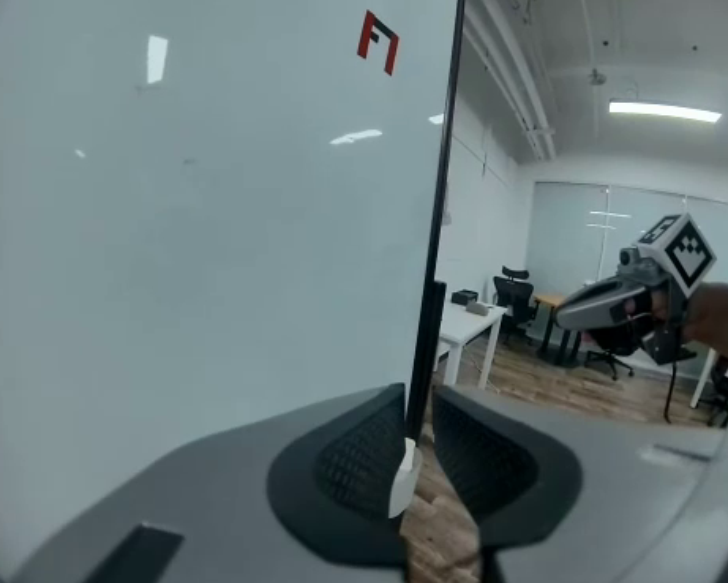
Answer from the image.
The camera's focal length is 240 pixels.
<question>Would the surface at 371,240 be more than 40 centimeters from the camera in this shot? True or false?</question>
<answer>False</answer>
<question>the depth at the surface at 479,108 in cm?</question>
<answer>189 centimeters</answer>
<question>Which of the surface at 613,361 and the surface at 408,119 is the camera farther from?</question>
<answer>The surface at 613,361</answer>
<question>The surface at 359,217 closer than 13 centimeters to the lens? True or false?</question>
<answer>False</answer>
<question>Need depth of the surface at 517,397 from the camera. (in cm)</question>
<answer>172 centimeters</answer>
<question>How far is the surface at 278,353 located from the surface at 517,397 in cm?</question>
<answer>224 centimeters</answer>
